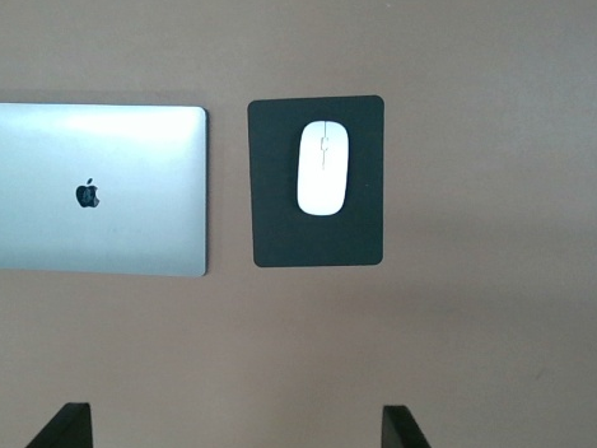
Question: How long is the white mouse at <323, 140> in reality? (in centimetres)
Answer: 11.3 centimetres

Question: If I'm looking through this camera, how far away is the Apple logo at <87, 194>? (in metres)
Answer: 0.619 metres

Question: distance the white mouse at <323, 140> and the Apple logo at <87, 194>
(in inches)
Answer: 11.9 inches

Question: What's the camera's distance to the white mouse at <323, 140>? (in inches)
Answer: 23.2 inches

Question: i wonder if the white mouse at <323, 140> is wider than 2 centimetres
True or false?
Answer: true

